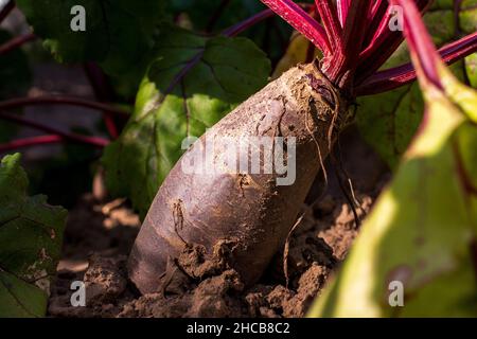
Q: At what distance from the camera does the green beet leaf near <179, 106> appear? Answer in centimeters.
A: 62.0
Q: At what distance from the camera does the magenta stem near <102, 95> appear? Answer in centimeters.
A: 81.0
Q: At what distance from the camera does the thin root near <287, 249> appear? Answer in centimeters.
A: 52.1
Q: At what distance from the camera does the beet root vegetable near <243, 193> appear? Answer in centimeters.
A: 51.5
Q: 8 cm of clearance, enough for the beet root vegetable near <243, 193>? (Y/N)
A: Y
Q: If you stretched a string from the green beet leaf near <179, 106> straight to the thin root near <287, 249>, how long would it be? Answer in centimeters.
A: 13.3
